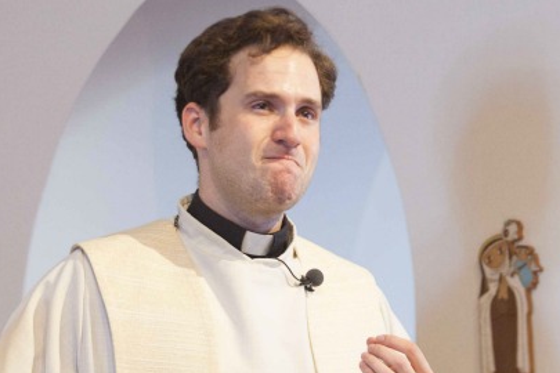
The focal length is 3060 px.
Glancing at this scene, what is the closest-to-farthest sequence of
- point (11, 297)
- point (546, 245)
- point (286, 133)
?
point (286, 133) → point (546, 245) → point (11, 297)

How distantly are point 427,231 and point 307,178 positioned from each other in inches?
78.7

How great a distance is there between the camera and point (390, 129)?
30.7 feet

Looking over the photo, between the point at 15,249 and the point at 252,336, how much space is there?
4392 mm

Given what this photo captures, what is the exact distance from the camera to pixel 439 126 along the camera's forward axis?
30.0 feet

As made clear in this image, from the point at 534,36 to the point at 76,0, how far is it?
3050mm

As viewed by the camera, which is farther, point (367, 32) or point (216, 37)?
point (367, 32)

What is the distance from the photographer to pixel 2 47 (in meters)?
11.8

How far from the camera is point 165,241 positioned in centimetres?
747

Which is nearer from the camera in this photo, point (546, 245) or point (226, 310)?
point (226, 310)

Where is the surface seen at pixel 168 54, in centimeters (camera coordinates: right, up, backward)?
(-43, 50, -1170)

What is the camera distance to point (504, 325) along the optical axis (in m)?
8.67

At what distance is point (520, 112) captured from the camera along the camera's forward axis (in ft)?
29.0

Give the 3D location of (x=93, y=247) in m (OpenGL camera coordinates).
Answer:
(-0.44, -0.15, -7.24)

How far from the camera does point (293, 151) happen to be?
705cm

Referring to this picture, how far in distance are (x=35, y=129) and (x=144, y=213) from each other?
0.92m

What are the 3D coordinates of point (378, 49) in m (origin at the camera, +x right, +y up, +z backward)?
(0.30, 0.43, -9.51)

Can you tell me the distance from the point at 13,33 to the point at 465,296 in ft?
10.9

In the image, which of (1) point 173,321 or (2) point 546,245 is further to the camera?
(2) point 546,245

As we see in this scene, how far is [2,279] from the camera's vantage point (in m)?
11.5

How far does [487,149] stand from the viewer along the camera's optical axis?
8939 mm

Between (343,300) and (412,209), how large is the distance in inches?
65.0

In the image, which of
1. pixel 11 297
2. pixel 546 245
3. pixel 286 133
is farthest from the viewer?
pixel 11 297
